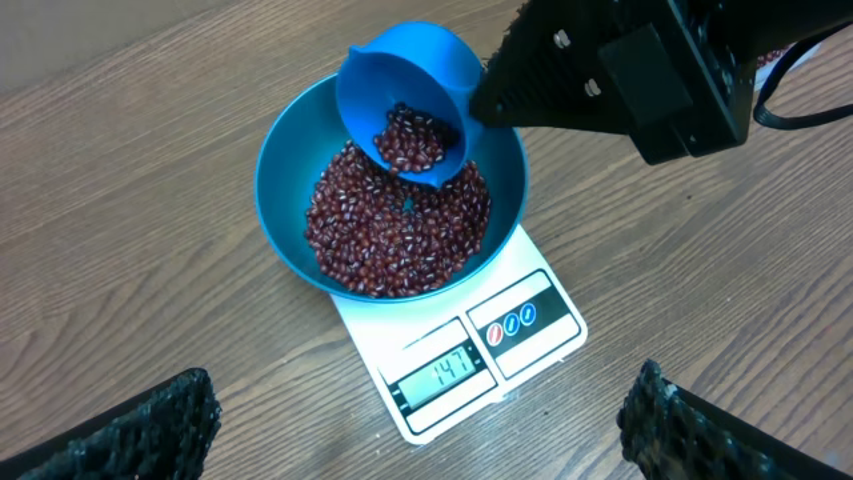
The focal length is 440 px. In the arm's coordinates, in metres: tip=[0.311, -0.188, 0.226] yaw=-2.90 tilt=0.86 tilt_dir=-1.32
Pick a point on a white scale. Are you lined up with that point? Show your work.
White scale: pixel (455, 346)
Going straight down, the gripper lands at: (428, 414)
Error right in the picture ~ 0.019 m
Error up in the picture ~ 0.045 m
Picture right, in the arm's axes = (cos(yaw), sin(yaw)) = (cos(-2.90), sin(-2.90)) = (-0.971, -0.239)
Picture up, in the arm's axes = (-sin(yaw), cos(yaw)) = (0.239, -0.971)
Move = error right * picture right + error up * picture up = 0.019 * (-0.971, -0.239) + 0.045 * (0.239, -0.971) = (-0.008, -0.048) m
Target = tip + move = (0.311, -0.188) + (-0.008, -0.048) = (0.303, -0.236) m
Length of the move = sqrt((-0.008)**2 + (-0.048)**2) = 0.049 m
Lined up (within 0.02 m)? 0.049 >= 0.02, so no
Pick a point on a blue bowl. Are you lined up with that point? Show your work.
Blue bowl: pixel (307, 138)
Going straight down, the gripper lands at: (428, 414)
Error right in the picture ~ -0.085 m
Error up in the picture ~ 0.178 m
Picture right, in the arm's axes = (cos(yaw), sin(yaw)) = (cos(-2.90), sin(-2.90)) = (-0.971, -0.239)
Picture up, in the arm's axes = (-sin(yaw), cos(yaw)) = (0.239, -0.971)
Move = error right * picture right + error up * picture up = -0.085 * (-0.971, -0.239) + 0.178 * (0.239, -0.971) = (0.125, -0.153) m
Target = tip + move = (0.311, -0.188) + (0.125, -0.153) = (0.436, -0.341) m
Length of the move = sqrt(0.125**2 + (-0.153)**2) = 0.198 m
Lined up (within 0.02 m)? 0.198 >= 0.02, so no
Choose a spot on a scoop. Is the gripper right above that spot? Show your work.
Scoop: pixel (389, 75)
Going straight down, the gripper lands at: (428, 414)
Error right in the picture ~ -0.022 m
Error up in the picture ~ 0.175 m
Picture right, in the arm's axes = (cos(yaw), sin(yaw)) = (cos(-2.90), sin(-2.90)) = (-0.971, -0.239)
Picture up, in the arm's axes = (-sin(yaw), cos(yaw)) = (0.239, -0.971)
Move = error right * picture right + error up * picture up = -0.022 * (-0.971, -0.239) + 0.175 * (0.239, -0.971) = (0.063, -0.165) m
Target = tip + move = (0.311, -0.188) + (0.063, -0.165) = (0.374, -0.353) m
Length of the move = sqrt(0.063**2 + (-0.165)**2) = 0.177 m
Lined up (within 0.02 m)? 0.177 >= 0.02, so no
